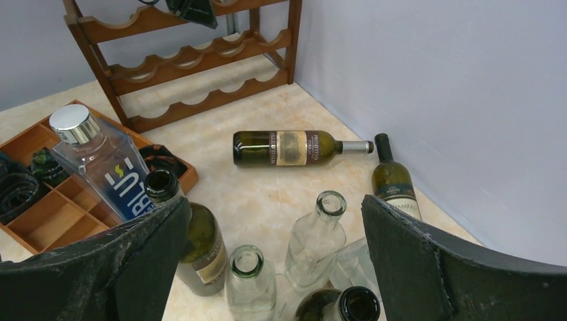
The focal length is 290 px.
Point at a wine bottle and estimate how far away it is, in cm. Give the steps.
Location: (276, 147)
Edge pixels: (233, 148), (373, 147)
Span in pixels = sqrt((373 - 233)^2 + (148 - 147)^2) = 140 px
Actual span: about 29.1 cm
Depth = focal length * actual span / span in pixels = 290 * 29.1 / 140 = 60.3 cm
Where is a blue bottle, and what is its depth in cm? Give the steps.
Location: (95, 153)
Edge pixels: (85, 180), (127, 133)
Span in pixels = sqrt((127 - 85)^2 + (180 - 133)^2) = 63 px
Actual span: about 6.0 cm
Depth = focal length * actual span / span in pixels = 290 * 6.0 / 63 = 27.6 cm
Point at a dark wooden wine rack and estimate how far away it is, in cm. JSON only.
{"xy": [123, 80], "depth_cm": 55.3}
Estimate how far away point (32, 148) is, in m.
0.59
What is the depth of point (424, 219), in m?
0.57
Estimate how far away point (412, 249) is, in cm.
9.3
